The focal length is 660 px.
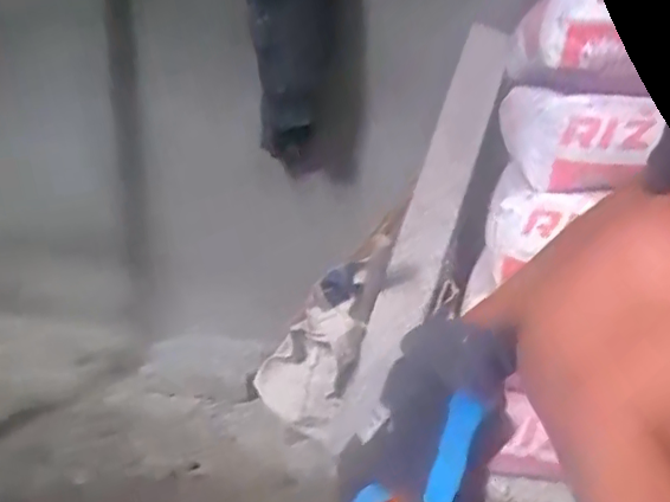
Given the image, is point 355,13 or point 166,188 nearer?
point 166,188

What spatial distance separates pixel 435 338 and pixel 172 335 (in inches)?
38.44

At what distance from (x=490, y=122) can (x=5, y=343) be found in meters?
0.885

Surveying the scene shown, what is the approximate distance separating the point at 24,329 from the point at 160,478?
1.380ft

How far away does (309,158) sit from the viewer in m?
1.196

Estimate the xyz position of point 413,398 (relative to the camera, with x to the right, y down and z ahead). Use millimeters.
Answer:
(43, 80, 361)

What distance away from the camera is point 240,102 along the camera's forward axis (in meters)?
1.000

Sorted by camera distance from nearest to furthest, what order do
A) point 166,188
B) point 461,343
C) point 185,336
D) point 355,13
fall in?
point 461,343
point 166,188
point 355,13
point 185,336

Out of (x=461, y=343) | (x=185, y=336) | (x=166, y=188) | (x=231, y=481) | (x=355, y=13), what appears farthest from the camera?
(x=185, y=336)

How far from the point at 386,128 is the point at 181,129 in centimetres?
54.5

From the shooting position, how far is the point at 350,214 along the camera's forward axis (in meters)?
1.366

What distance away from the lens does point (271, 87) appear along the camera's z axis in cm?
103.5

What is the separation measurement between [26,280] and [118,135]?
39.2cm

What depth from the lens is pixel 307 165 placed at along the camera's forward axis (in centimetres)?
120.3

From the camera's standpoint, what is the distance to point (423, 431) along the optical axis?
35.1 centimetres

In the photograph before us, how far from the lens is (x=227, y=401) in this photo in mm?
1095

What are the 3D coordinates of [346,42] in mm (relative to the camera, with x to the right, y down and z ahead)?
(19, -361, 1148)

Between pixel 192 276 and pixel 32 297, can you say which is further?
pixel 192 276

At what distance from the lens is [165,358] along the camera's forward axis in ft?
3.975

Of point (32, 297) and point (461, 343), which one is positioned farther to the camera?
point (32, 297)

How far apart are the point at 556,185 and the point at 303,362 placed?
1.554 feet

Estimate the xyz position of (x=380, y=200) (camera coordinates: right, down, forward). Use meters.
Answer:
(0.099, -0.109, 1.439)

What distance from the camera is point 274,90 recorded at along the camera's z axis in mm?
1045
